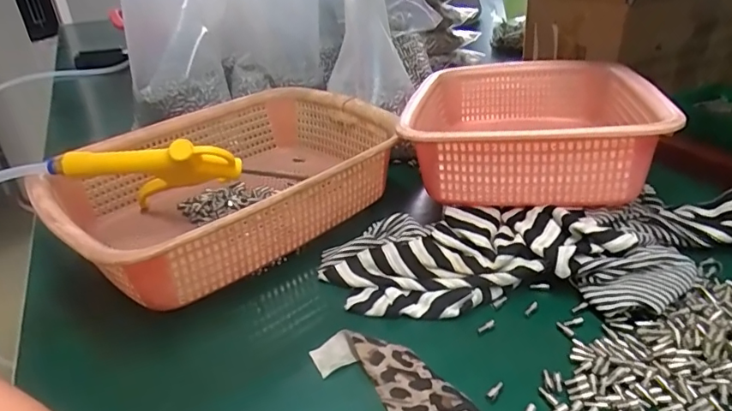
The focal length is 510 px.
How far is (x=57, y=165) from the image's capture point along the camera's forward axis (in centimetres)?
42.7

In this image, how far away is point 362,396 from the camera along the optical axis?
31.2cm

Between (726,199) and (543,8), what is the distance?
0.379 metres

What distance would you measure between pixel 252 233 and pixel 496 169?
0.193m

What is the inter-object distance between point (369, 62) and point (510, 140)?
22.2cm

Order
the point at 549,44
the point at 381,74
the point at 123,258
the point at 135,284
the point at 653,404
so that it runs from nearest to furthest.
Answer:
the point at 653,404
the point at 123,258
the point at 135,284
the point at 381,74
the point at 549,44

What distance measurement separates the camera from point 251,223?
0.368 metres

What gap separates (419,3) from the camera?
0.695 meters

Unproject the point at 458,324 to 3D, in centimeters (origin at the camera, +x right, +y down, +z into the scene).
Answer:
(6.3, 8.2, 35.2)

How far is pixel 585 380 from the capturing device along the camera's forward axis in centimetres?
30.2

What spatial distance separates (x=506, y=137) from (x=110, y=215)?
0.375 metres

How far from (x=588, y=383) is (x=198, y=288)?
0.876 ft

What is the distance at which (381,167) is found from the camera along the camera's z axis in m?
0.454

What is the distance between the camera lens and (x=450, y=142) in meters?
0.398

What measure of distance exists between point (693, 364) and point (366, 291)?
0.211m

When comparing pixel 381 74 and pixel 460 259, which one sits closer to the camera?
pixel 460 259

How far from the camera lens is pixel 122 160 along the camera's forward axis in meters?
0.427

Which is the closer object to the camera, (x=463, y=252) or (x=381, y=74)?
(x=463, y=252)

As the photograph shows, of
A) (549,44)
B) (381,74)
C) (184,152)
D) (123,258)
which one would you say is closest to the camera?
(123,258)

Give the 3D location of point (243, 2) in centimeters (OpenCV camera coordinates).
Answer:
(-14.7, -24.4, 61.1)

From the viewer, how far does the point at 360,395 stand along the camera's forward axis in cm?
31.4

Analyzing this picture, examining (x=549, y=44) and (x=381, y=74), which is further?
(x=549, y=44)

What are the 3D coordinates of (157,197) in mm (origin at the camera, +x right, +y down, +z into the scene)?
(-214, -8, 523)
